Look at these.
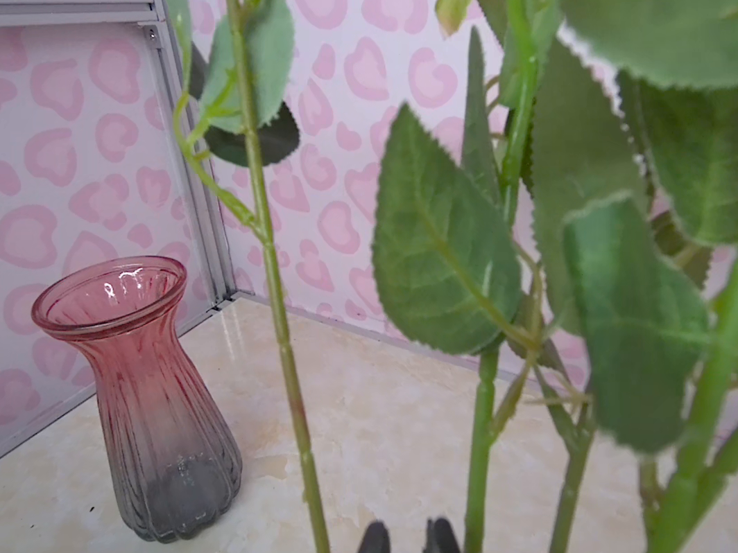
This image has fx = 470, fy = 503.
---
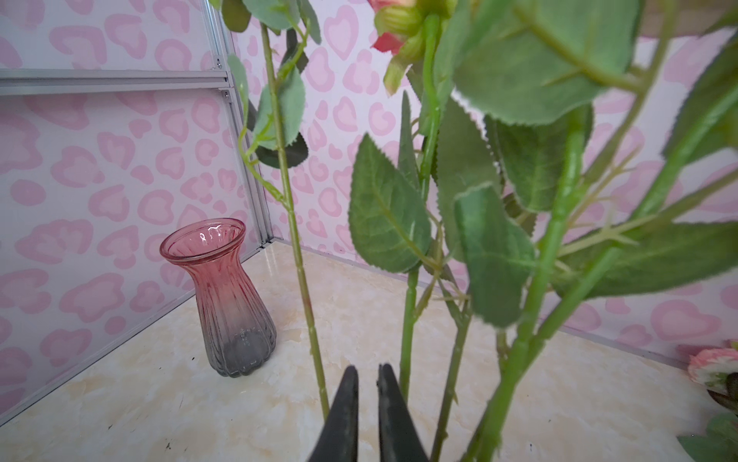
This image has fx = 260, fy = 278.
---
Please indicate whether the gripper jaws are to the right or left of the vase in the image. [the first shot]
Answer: right
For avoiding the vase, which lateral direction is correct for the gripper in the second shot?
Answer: right
